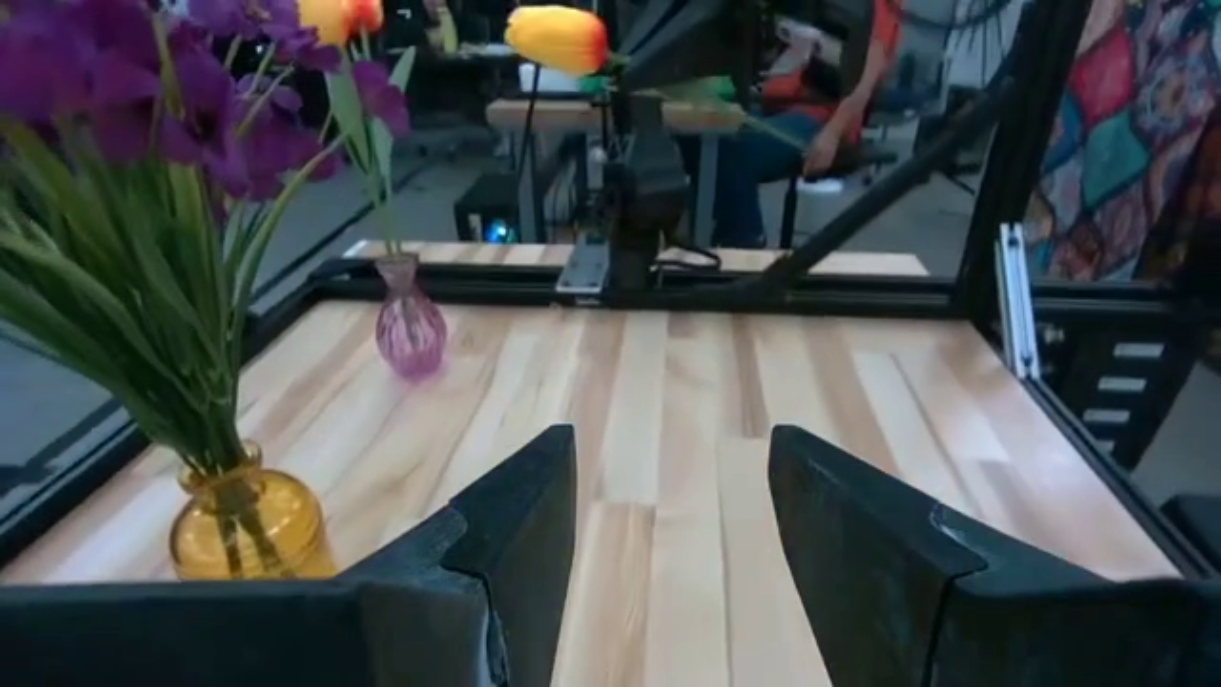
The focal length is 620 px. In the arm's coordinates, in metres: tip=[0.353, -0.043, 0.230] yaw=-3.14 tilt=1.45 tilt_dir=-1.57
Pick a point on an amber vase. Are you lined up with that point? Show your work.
Amber vase: pixel (248, 535)
Spot straight below the gripper: below the image
Offset right in the image ≈ -0.180 m
Offset up in the image ≈ 0.123 m
Image right, in the arm's axes = (cos(yaw), sin(yaw)) = (cos(-3.14), sin(-3.14)) = (-1.000, -0.002)
Image up, in the arm's axes = (-sin(yaw), cos(yaw)) = (0.002, -1.000)
Move = offset right × image right + offset up × image up = -0.180 × (-1.000, -0.002) + 0.123 × (0.002, -1.000) = (0.180, -0.123) m
New position = tip + move = (0.353, -0.043) + (0.180, -0.123) = (0.533, -0.166) m
Length of the move = √(0.180² + (-0.123)²) = 0.218 m
Lined up (within 0.02 m)? 0.218 ≥ 0.02, so no
